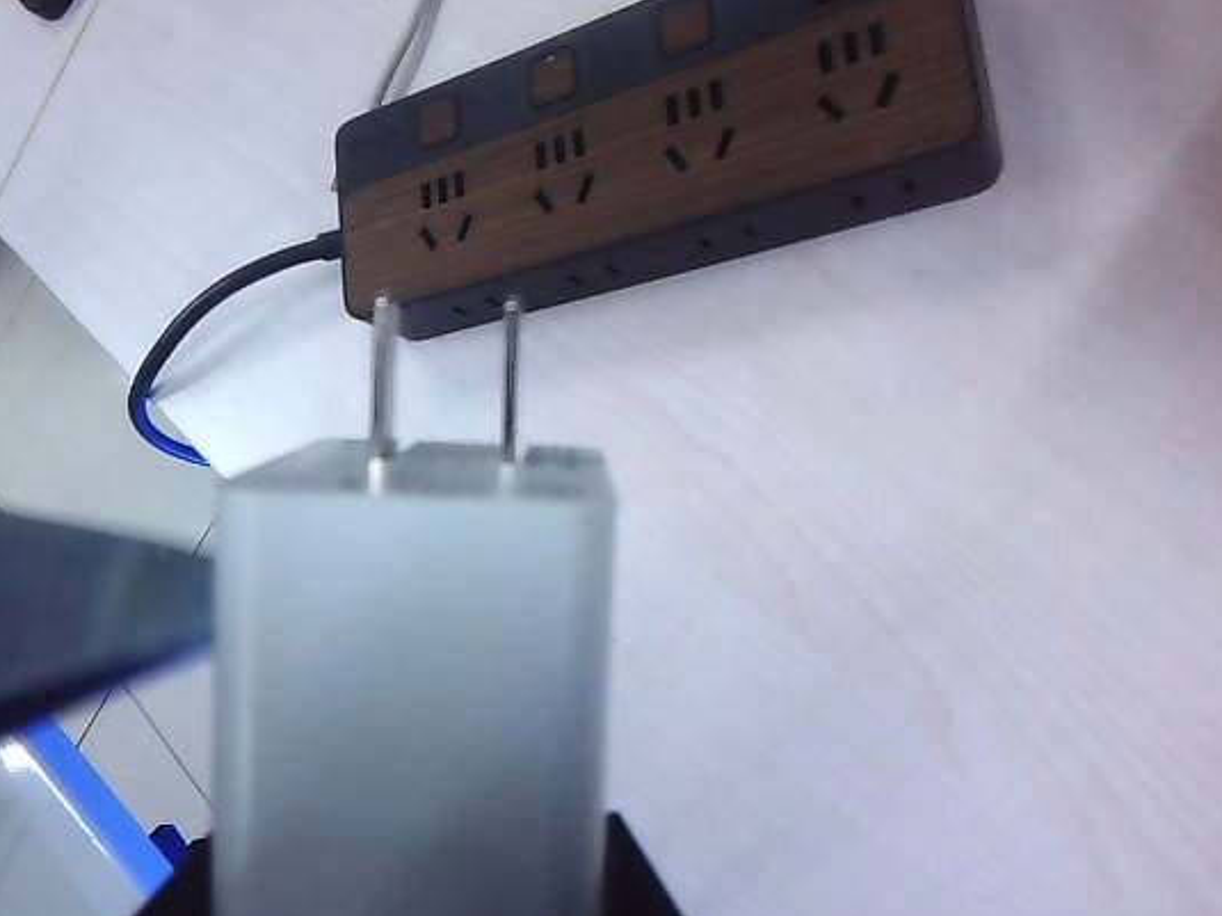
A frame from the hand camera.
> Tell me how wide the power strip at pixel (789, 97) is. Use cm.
For the power strip at pixel (789, 97), the width is 7.6 cm.
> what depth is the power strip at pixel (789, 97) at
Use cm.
From the lens, the power strip at pixel (789, 97) is about 27.0 cm away.
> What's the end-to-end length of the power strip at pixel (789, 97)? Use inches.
Tip to tip, the power strip at pixel (789, 97) measures about 7.7 in.
